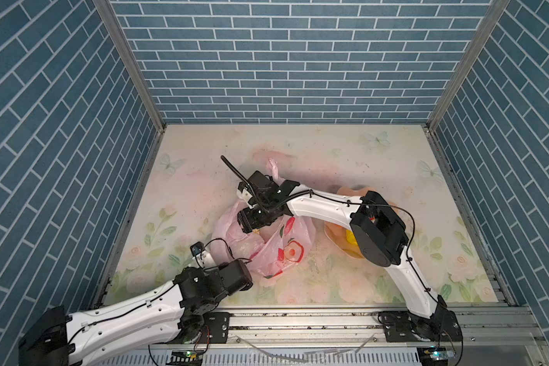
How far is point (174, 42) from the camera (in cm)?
97.8
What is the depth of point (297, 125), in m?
1.24
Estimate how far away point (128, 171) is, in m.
1.03
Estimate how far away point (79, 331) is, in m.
0.46
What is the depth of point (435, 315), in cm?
64.0
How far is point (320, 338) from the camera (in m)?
0.74
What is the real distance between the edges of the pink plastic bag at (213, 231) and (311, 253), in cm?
28.3
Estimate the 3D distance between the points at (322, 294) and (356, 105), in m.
0.74
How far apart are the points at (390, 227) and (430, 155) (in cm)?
69.9
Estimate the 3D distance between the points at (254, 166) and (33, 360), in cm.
76.0
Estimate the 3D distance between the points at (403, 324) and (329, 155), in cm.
60.1
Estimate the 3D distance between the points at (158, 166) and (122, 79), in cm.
33.6
